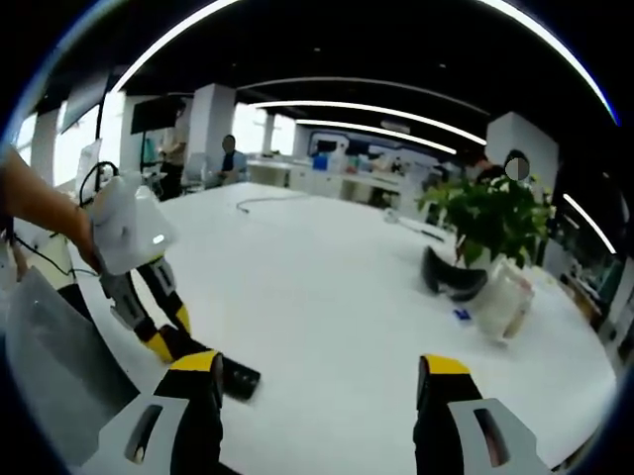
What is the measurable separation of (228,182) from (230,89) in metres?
2.490

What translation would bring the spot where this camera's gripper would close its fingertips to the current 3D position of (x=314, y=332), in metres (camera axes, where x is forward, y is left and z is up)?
(0.163, 0.017, -0.058)

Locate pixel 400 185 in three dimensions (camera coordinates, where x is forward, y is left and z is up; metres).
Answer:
(2.612, -1.131, 0.946)

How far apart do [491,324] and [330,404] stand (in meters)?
0.339

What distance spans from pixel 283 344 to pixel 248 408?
10.5 cm

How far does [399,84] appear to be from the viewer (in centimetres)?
249.8

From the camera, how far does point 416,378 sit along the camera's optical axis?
8.87 inches

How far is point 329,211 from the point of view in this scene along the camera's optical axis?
0.894m

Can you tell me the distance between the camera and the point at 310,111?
432.7 centimetres

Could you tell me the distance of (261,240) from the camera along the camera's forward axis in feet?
1.757

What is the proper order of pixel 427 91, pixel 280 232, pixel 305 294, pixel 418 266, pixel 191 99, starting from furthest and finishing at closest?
pixel 191 99
pixel 427 91
pixel 280 232
pixel 418 266
pixel 305 294

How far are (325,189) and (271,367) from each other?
2.600m

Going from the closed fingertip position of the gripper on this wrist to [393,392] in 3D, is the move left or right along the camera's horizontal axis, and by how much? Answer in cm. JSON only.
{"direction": "right", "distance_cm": 8.2}

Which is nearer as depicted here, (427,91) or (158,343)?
(158,343)

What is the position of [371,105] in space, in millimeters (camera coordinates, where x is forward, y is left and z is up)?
(3489, -1130, 3141)

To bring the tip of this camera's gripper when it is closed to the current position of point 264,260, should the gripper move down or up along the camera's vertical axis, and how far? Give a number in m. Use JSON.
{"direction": "up", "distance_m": 0.041}

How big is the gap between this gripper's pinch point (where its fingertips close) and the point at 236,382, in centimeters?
13.5

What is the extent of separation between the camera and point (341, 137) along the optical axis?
4357 mm

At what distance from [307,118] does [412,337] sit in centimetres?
548.1

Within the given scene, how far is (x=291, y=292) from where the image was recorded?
0.366m

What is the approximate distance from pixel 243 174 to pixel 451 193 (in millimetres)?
2561

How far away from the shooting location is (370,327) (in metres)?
0.312

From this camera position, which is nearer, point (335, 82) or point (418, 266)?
point (418, 266)

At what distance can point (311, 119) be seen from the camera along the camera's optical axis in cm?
445.1

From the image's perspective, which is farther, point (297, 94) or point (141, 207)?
point (297, 94)

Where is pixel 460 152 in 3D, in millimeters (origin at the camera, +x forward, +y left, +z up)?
(3437, -3125, 2241)

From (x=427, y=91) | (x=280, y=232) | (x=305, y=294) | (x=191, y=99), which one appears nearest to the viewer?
(x=305, y=294)
